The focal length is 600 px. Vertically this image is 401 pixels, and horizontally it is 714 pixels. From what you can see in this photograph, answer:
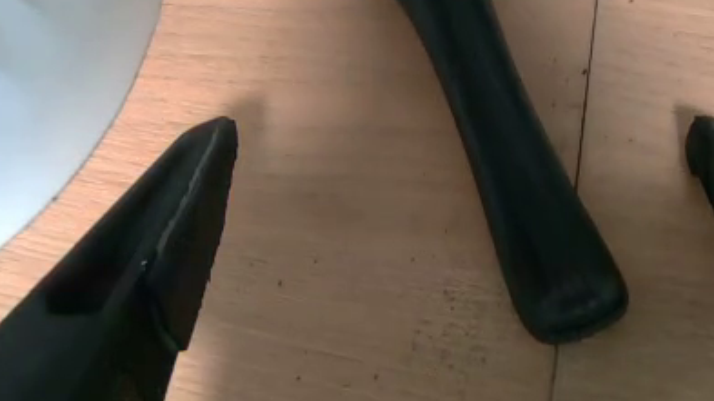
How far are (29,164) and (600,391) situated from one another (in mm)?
136

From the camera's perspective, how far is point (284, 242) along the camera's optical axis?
5.74 inches

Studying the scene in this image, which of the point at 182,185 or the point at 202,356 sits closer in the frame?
the point at 182,185

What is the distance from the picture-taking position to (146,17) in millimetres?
156

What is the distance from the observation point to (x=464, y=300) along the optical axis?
135 mm

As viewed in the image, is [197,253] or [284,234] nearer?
[197,253]

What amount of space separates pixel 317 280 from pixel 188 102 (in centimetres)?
5.6

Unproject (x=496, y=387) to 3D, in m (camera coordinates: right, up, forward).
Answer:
(0.030, -0.040, 0.129)

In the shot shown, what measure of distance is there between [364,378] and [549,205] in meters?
0.056

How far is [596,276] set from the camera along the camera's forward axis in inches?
4.60

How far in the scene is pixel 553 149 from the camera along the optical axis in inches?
5.27

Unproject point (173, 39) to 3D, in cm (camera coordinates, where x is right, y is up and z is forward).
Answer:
(-4.8, 4.2, 15.8)

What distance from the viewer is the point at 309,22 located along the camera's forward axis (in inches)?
5.92

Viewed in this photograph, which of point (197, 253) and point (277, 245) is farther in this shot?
point (277, 245)

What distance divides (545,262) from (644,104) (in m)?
0.048

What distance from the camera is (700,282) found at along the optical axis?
0.124 metres

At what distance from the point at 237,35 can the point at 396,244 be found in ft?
0.223

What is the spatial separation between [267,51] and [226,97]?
0.016 metres

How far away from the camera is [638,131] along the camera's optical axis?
13.1cm

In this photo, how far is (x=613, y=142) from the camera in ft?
0.434

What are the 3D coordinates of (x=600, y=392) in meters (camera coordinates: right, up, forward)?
(0.051, -0.041, 0.124)
